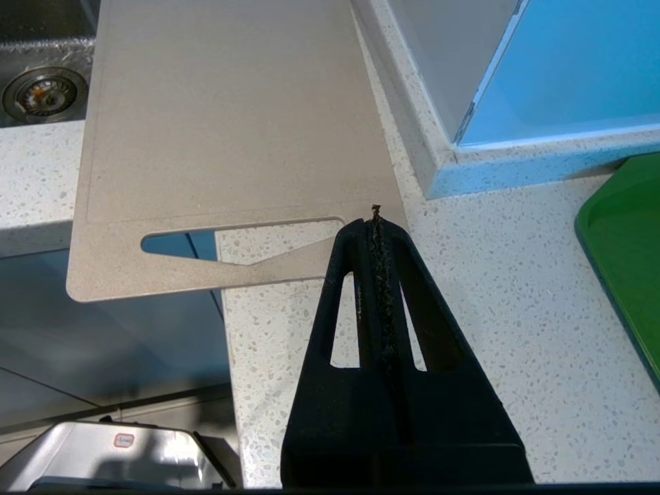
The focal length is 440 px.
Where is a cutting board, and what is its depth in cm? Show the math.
Pixel: (231, 124)
Edges: (82, 150), (388, 150)
Apparent size = 388 − 82 = 306 px
True size ≈ 23.6 cm
Depth = focal length × true size ÷ apparent size = 440 × 23.6 ÷ 306 = 33.9 cm
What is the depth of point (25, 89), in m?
0.643
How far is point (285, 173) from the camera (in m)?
0.334
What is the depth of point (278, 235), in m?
0.315
